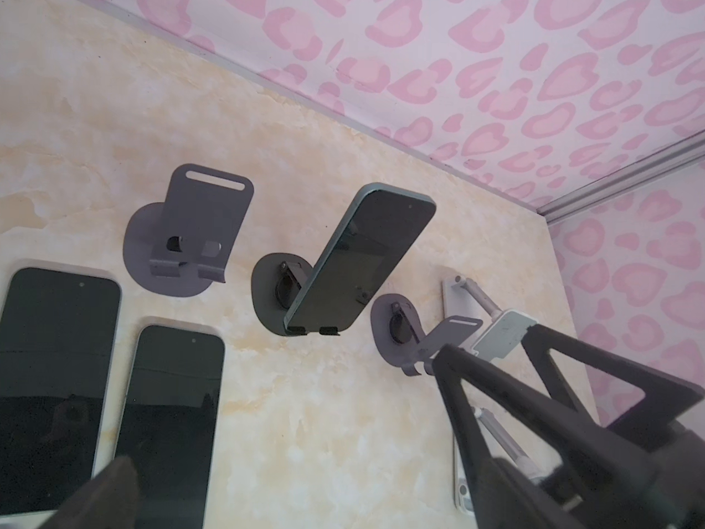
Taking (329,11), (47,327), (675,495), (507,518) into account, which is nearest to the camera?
(507,518)

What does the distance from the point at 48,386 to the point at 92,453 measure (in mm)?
52

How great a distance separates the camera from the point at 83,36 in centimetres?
32.3

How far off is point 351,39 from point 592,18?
280mm

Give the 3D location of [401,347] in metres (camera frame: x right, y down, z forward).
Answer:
(0.055, 0.093, 0.452)

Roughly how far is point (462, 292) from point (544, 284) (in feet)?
0.825

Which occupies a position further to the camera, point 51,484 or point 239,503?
point 239,503

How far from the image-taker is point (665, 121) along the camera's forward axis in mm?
650

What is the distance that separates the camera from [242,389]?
317 mm

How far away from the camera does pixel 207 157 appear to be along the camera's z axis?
1.205 feet

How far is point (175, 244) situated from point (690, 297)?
79.9 cm

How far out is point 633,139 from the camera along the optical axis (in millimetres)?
680

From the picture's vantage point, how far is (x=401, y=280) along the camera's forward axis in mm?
493

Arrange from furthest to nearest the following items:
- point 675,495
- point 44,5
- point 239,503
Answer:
point 44,5 → point 239,503 → point 675,495

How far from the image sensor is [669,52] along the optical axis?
1.746 feet

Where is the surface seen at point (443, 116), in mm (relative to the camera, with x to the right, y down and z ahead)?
(132, -208, 584)

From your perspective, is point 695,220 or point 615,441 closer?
point 615,441

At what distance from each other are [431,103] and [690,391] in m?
0.451

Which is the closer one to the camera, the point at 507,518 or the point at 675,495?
the point at 507,518

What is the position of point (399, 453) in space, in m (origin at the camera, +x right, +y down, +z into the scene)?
(0.046, 0.188, 0.402)

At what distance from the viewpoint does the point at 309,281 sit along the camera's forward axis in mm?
289

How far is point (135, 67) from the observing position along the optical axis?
347 millimetres

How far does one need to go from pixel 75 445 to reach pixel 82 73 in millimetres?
296
